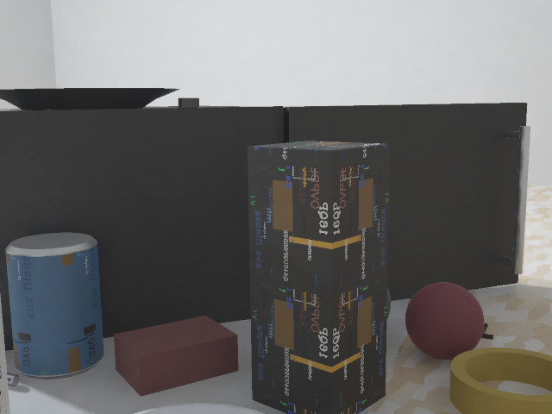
nearer to lens (the box located at (318, 274) / the block located at (175, 354)): The box
distance camera to the spot at (495, 178): 29.3 inches
camera depth of the ball located at (444, 320): 20.9 inches
estimated depth of the spot at (551, 367): 19.6 inches
depth to the spot at (526, 247): 38.8 inches
d(the spot at (120, 394), the box located at (318, 274)): 7.6 inches
